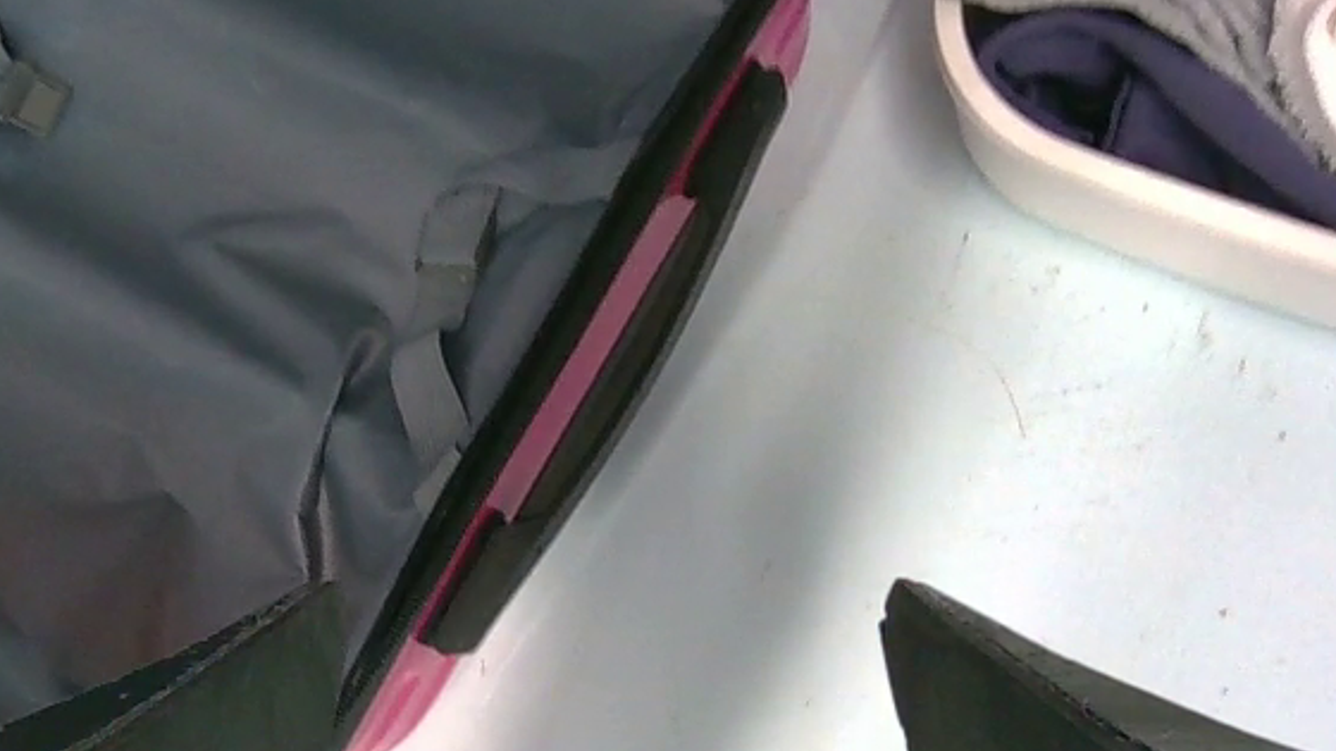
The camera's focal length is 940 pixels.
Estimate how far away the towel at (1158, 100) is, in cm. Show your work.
True size ≈ 10.8 cm
Edges: (970, 29), (1316, 160)
Size in pixels = sqrt((1316 - 970)^2 + (160 - 29)^2) = 370 px
Distance = focal length * true size / size in pixels = 940 * 10.8 / 370 = 27.4 cm
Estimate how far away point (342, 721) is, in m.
0.255
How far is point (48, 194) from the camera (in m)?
0.414
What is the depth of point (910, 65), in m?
0.374
